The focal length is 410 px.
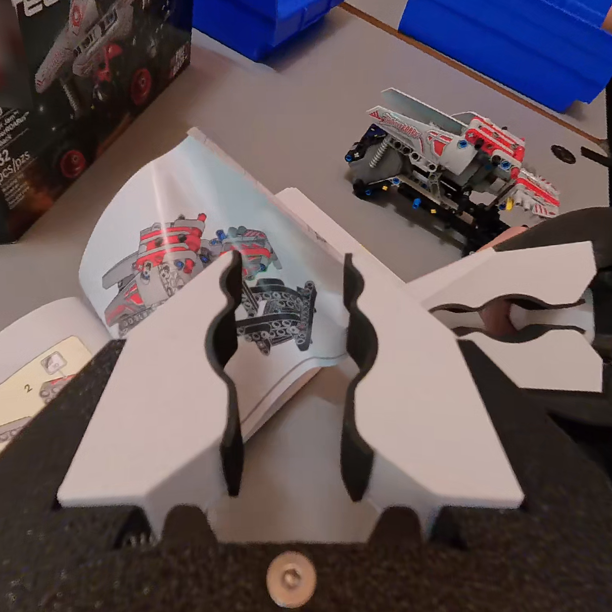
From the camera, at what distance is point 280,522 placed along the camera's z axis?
21.2 centimetres

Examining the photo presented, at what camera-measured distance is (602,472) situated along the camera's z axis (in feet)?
0.23

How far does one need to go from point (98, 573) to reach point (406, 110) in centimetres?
35.9

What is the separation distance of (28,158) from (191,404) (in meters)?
0.23

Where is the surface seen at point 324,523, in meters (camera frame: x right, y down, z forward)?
(0.009, 0.116, 0.218)

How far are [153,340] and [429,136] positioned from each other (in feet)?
0.92

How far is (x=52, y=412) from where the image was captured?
7.5 cm

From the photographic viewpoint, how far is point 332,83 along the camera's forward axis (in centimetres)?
45.8

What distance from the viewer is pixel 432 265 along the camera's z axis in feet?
1.14

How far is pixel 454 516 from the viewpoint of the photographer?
63 millimetres

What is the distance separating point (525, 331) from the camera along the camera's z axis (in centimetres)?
17.9

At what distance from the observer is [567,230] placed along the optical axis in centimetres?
17.2

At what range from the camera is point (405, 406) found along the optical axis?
79mm

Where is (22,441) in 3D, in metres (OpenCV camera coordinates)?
(-0.050, 0.024, 0.070)

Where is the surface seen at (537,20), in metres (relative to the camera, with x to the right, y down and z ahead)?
(0.287, -0.355, 0.514)

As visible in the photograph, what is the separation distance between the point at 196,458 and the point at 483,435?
0.165 feet
